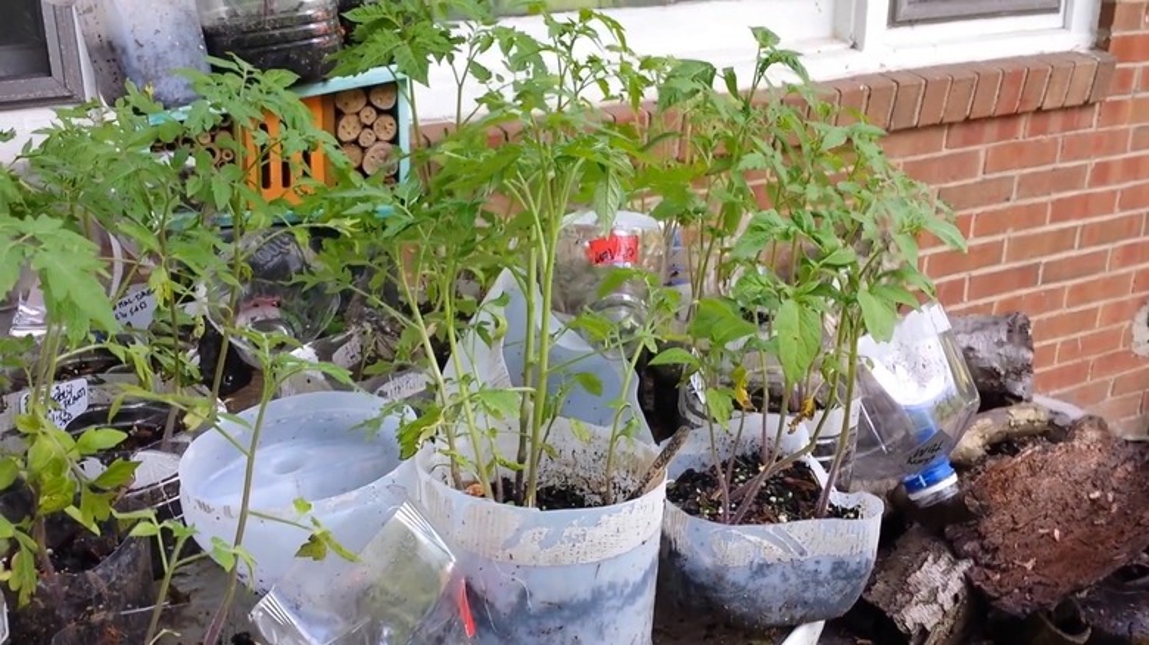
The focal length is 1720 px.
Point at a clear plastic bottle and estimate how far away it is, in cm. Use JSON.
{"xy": [914, 407], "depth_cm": 144.9}
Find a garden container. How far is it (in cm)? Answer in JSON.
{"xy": [295, 469], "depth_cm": 116.9}
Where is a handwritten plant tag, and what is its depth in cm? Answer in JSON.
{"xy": [64, 401], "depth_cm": 121.1}
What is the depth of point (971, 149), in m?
2.04
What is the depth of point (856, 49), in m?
1.94
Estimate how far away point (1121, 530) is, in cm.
164.3
